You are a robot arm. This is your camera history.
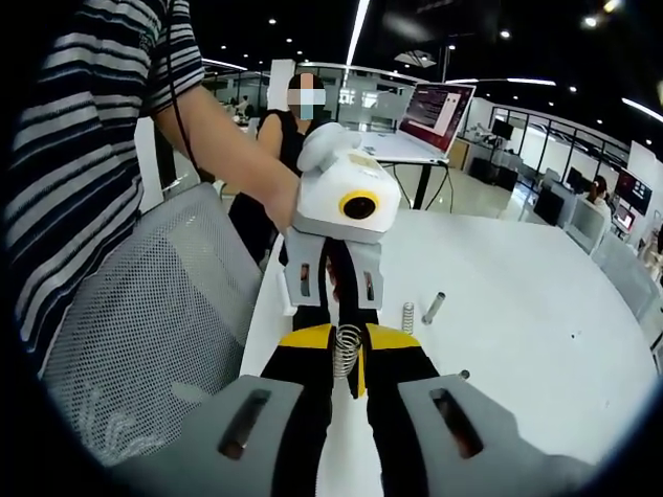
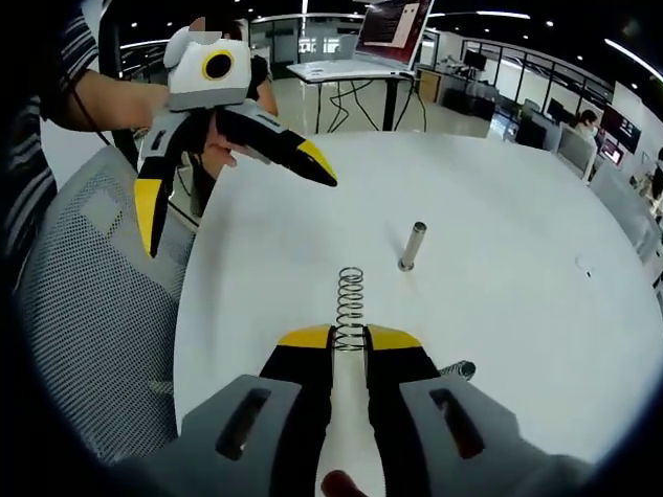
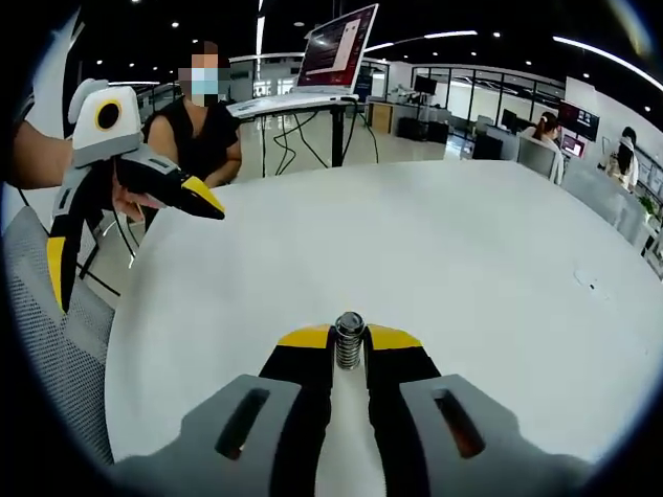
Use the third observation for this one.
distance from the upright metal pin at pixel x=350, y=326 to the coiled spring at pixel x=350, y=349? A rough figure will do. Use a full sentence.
The coiled spring at pixel x=350, y=349 lies at a distance from the upright metal pin at pixel x=350, y=326 of about 2 centimetres.
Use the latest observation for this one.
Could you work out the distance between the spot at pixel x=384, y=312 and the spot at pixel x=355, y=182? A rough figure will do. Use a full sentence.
The segment joining the spot at pixel x=384, y=312 and the spot at pixel x=355, y=182 has a length of 31 centimetres.
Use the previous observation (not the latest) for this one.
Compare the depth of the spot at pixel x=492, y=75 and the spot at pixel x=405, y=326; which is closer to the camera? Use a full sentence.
Of the spot at pixel x=492, y=75 and the spot at pixel x=405, y=326, the one in front from the camera's view is the spot at pixel x=405, y=326.
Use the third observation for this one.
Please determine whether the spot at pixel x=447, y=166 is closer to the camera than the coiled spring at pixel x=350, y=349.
no
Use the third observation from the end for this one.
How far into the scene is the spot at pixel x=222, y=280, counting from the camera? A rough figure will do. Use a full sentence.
The distance between the lens and the spot at pixel x=222, y=280 is 27 centimetres.
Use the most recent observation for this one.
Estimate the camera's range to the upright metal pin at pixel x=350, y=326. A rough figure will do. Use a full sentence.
The depth of the upright metal pin at pixel x=350, y=326 is 11 centimetres.
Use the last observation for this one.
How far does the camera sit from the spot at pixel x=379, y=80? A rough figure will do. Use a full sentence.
Looking through the camera, the spot at pixel x=379, y=80 is about 439 centimetres away.
